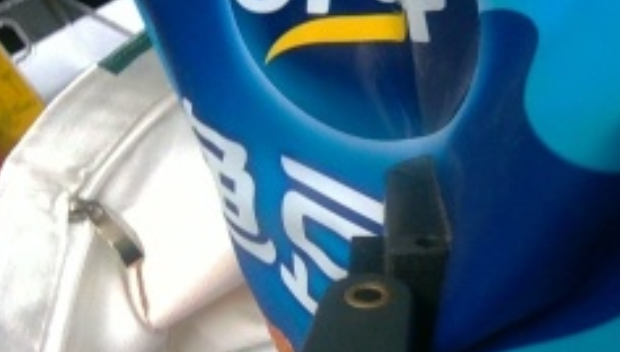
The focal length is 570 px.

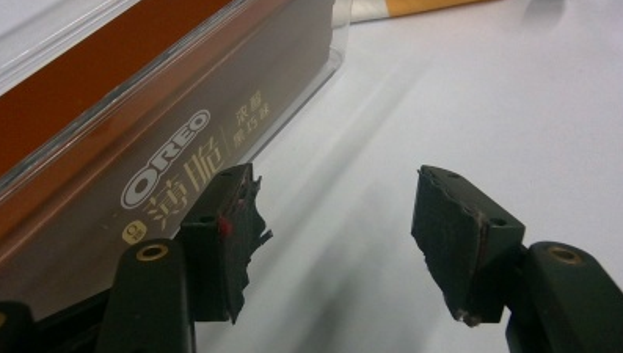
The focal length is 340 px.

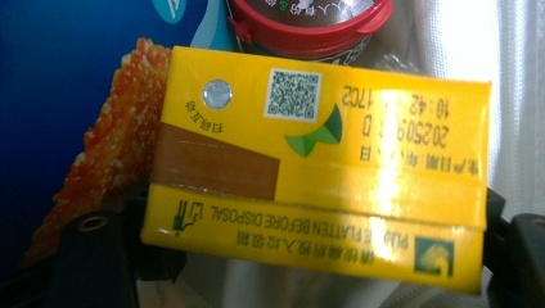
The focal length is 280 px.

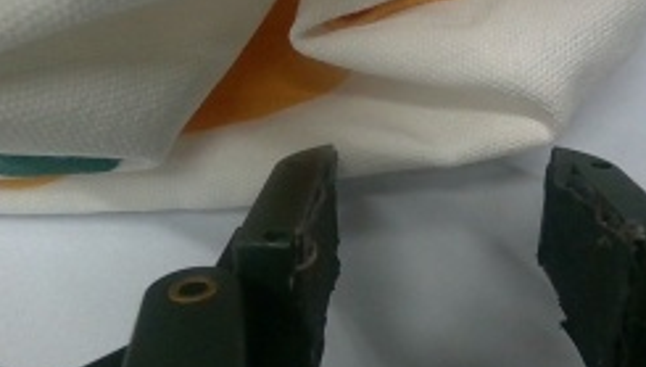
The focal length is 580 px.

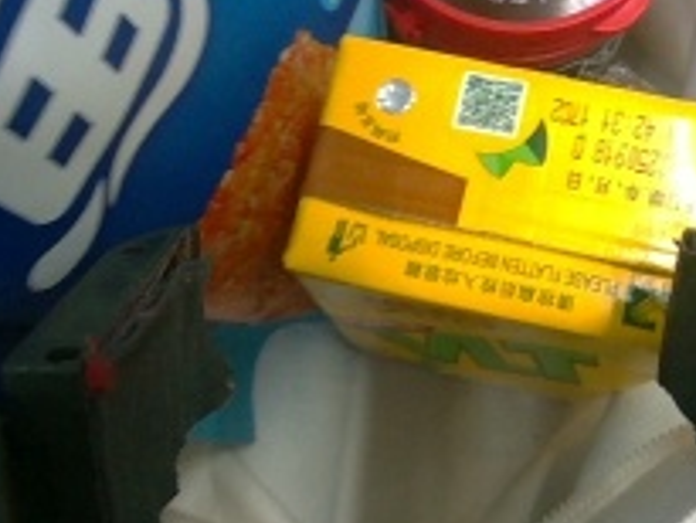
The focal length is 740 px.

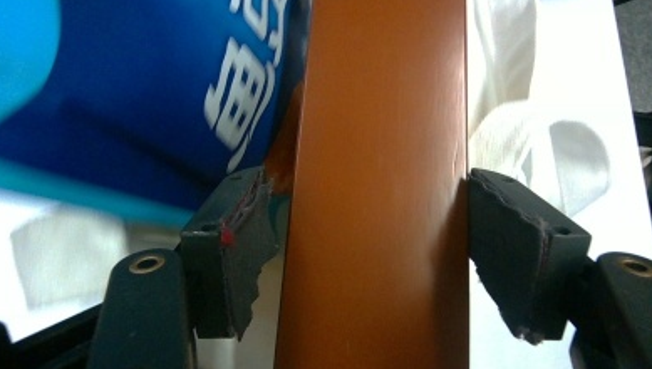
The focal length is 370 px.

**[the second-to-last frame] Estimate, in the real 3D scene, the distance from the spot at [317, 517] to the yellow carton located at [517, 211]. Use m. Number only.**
0.126

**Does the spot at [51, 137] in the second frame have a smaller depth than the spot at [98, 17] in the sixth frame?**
no

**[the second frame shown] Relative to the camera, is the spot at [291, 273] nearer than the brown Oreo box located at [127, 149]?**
no

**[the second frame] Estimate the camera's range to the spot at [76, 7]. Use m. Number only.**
0.221

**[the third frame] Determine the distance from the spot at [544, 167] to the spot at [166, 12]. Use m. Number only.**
0.197

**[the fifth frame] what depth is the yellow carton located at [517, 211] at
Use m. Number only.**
0.109

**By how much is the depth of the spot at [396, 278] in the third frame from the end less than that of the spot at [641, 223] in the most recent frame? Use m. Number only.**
0.136

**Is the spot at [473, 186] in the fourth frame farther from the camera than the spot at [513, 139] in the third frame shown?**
no

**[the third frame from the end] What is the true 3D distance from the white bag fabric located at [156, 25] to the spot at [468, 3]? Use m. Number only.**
0.054

